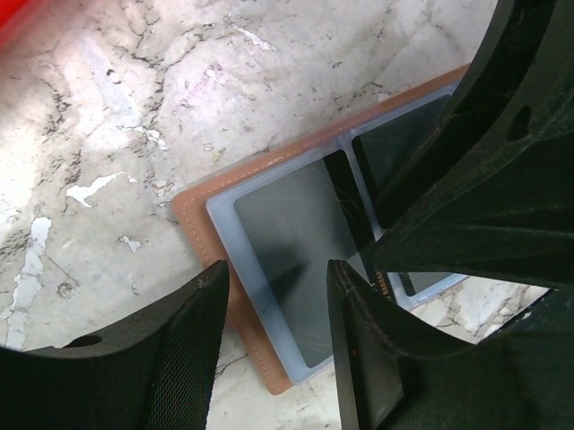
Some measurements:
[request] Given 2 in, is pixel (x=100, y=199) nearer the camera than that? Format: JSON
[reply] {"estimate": false}
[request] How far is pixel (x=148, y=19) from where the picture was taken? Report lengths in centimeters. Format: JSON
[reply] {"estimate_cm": 14.5}
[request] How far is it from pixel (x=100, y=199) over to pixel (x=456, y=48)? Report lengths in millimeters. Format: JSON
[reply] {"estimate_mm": 174}
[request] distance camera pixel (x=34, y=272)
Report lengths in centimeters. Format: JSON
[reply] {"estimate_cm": 14.7}
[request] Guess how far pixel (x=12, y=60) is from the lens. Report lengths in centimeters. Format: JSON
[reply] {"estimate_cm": 13.5}
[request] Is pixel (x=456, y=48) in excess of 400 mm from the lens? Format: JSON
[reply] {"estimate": false}
